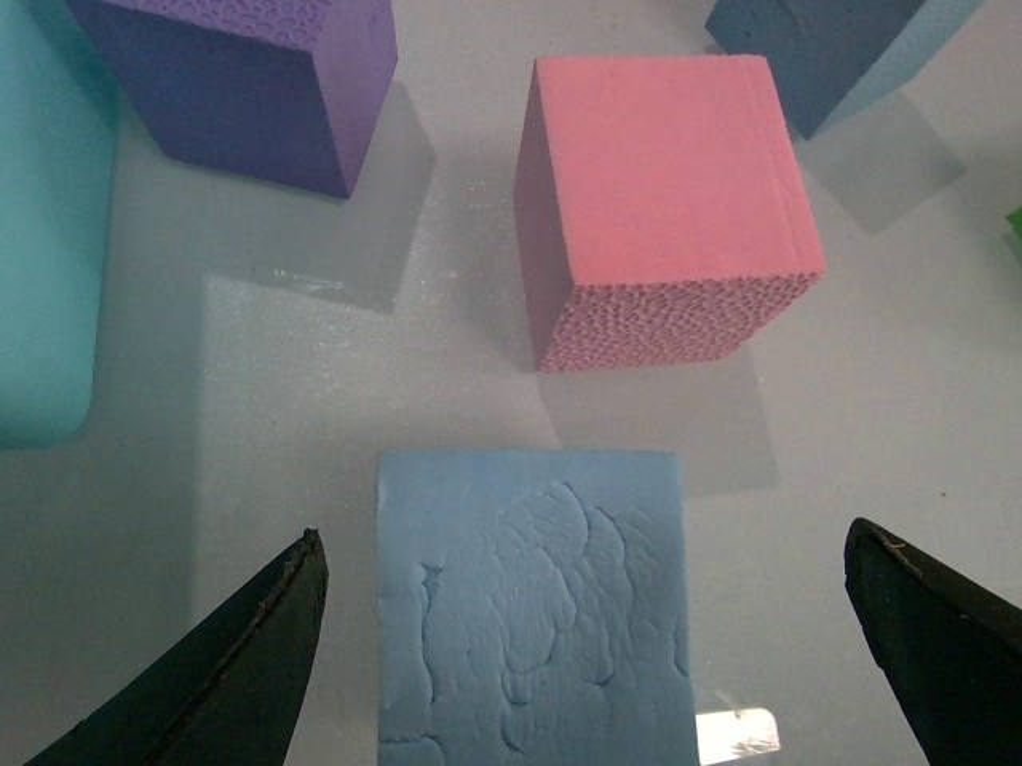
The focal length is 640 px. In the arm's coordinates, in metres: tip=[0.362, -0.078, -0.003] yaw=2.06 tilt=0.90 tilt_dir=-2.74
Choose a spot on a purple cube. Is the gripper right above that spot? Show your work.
Purple cube: pixel (264, 88)
Spot straight below the gripper: (547, 540)
Offset right in the image ≈ -0.070 m
Offset up in the image ≈ 0.111 m
Image right, in the arm's axes = (cos(yaw), sin(yaw)) = (cos(2.06), sin(2.06)) = (-0.470, 0.883)
Image up, in the arm's axes = (-sin(yaw), cos(yaw)) = (-0.883, -0.470)
Move = offset right × image right + offset up × image up = -0.070 × (-0.470, 0.883) + 0.111 × (-0.883, -0.470) = (-0.065, -0.114) m
Goal = tip + move = (0.362, -0.078) + (-0.065, -0.114) = (0.297, -0.192) m
Distance to move = √((-0.065)² + (-0.114)²) = 0.131 m
Lined up (within 0.02 m)? 0.131 ≥ 0.02, so no
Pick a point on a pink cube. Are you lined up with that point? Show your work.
Pink cube: pixel (668, 240)
Spot straight below the gripper: (547, 540)
Offset right in the image ≈ 0.025 m
Offset up in the image ≈ 0.065 m
Image right, in the arm's axes = (cos(yaw), sin(yaw)) = (cos(2.06), sin(2.06)) = (-0.470, 0.883)
Image up, in the arm's axes = (-sin(yaw), cos(yaw)) = (-0.883, -0.470)
Move = offset right × image right + offset up × image up = 0.025 × (-0.470, 0.883) + 0.065 × (-0.883, -0.470) = (-0.069, -0.008) m
Goal = tip + move = (0.362, -0.078) + (-0.069, -0.008) = (0.293, -0.086) m
Distance to move = √((-0.069)² + (-0.008)²) = 0.069 m
Lined up (within 0.02 m)? 0.069 ≥ 0.02, so no
